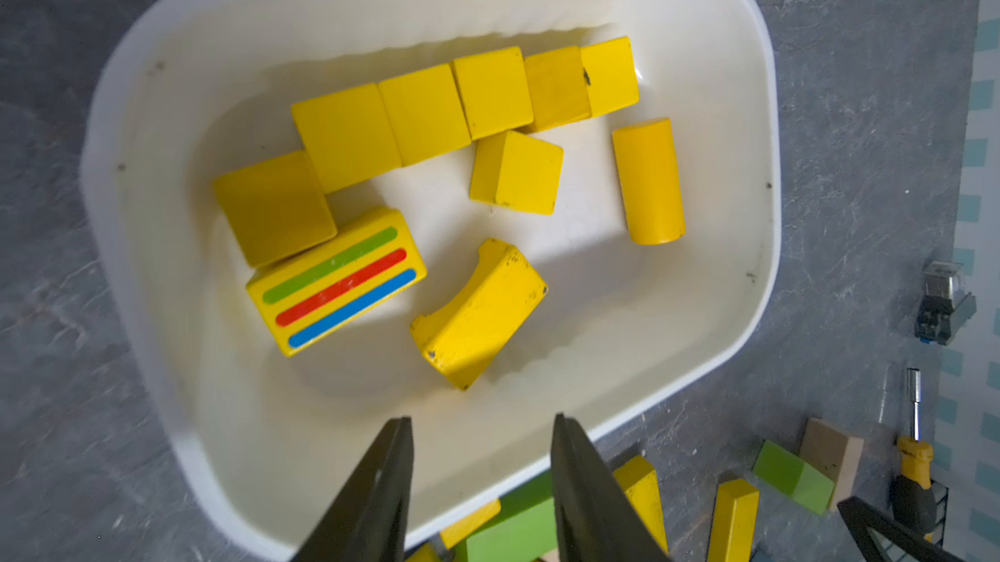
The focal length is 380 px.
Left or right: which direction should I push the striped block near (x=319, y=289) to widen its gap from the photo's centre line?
left
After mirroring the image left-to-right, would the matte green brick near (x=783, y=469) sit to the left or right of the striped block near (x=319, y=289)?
left
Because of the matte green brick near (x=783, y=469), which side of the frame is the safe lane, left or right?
left
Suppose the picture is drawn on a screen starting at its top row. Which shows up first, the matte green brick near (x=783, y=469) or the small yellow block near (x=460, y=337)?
the small yellow block
